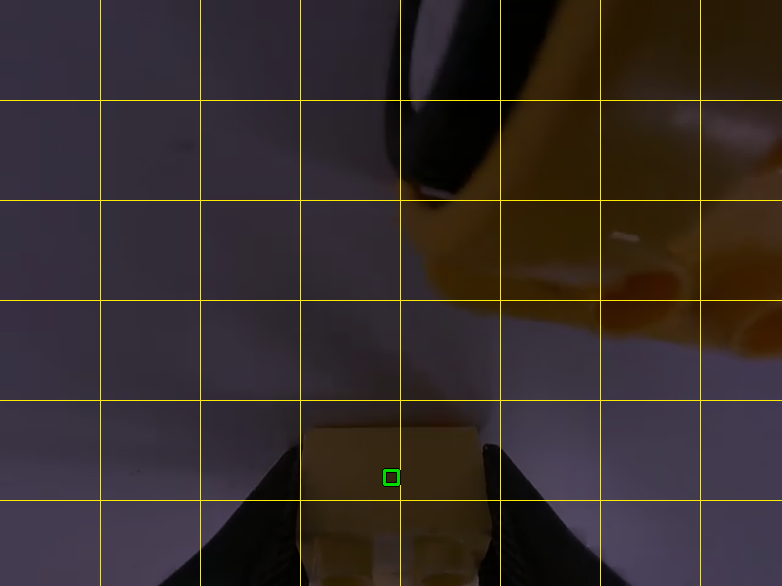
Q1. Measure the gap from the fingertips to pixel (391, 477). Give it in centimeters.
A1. 1.5 cm.

